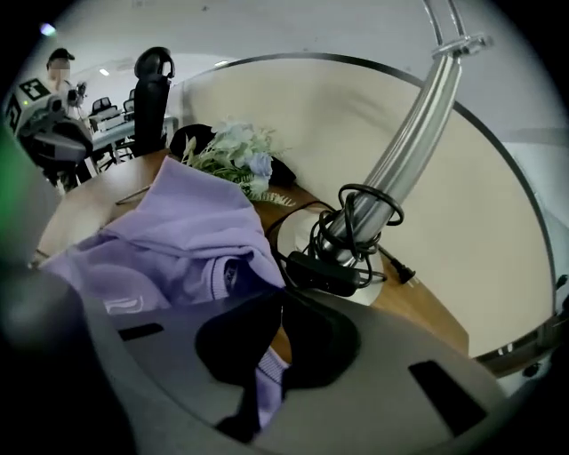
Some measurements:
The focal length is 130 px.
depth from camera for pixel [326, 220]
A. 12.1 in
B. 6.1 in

B

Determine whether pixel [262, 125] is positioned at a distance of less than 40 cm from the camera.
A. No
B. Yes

B

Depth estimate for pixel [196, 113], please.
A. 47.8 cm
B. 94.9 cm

A

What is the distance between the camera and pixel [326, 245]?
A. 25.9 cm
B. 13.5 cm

B

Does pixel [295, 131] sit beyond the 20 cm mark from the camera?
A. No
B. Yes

B

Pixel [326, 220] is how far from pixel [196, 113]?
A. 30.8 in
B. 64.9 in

A

